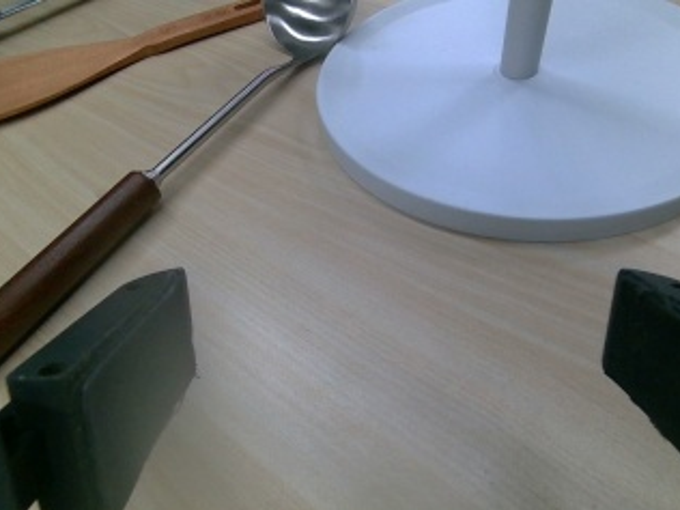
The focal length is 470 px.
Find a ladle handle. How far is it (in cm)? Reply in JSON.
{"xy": [31, 280], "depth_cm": 17.7}
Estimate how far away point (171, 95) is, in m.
0.27
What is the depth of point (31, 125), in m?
0.27
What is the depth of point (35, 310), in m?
0.18
